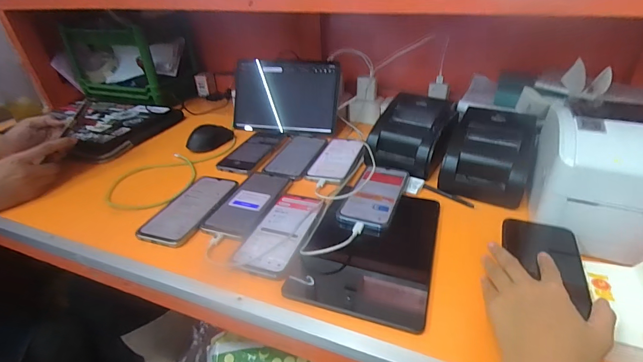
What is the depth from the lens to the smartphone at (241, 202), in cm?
56.9
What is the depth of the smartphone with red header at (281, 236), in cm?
50.2
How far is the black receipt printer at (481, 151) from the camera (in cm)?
58.1
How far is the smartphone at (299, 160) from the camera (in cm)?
70.0
